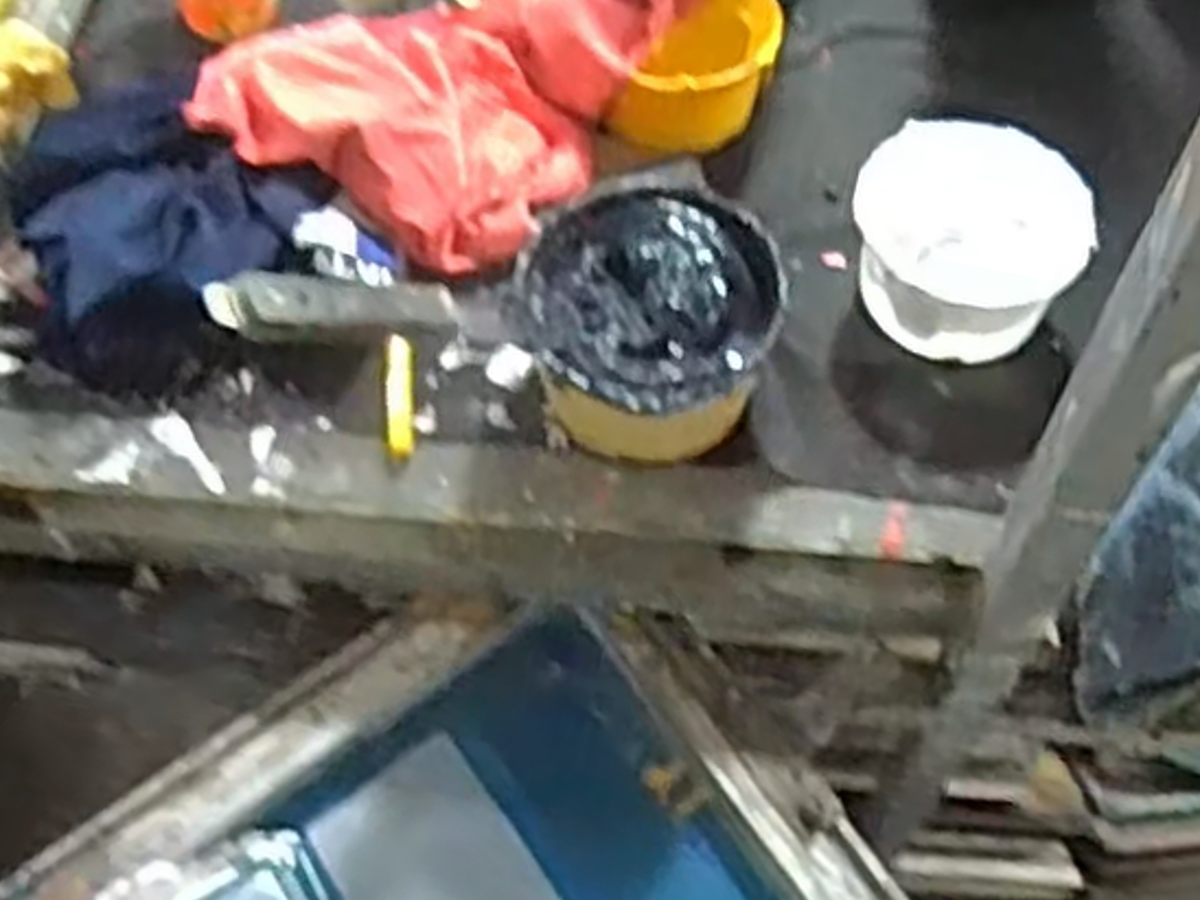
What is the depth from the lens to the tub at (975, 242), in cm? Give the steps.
Edge pixels: (975, 120), (975, 366)
Actual size parallel to the image plane: about 13.2 cm
Size in the image = 366 - 120 = 246 px
Focal length: about 1440 px
Distance = focal length * actual size / size in the image = 1440 * 13.2 / 246 = 77.3 cm
